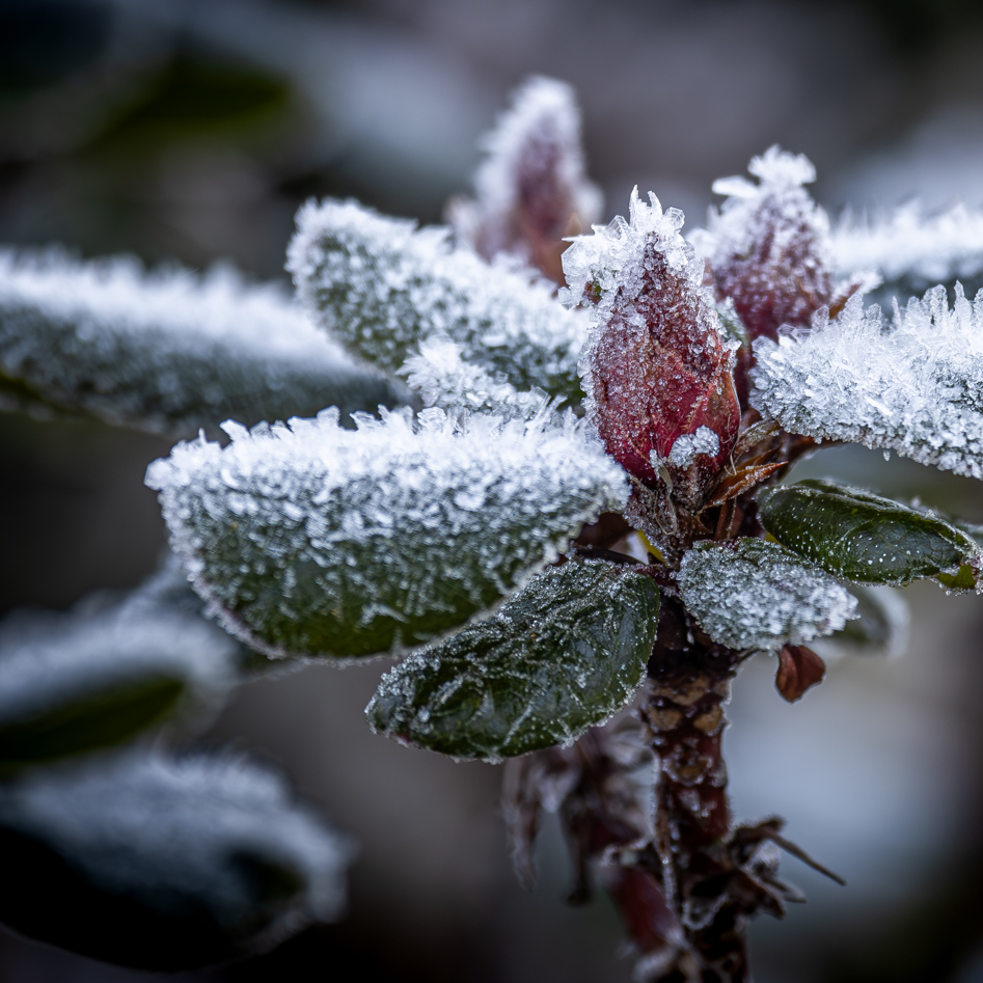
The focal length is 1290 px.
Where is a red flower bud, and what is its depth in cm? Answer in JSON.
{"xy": [656, 346], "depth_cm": 7.7}
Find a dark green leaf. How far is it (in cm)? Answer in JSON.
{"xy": [526, 667], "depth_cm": 7.4}
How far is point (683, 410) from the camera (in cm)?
7.9
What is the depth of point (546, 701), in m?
0.072
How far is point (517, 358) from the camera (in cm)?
8.5
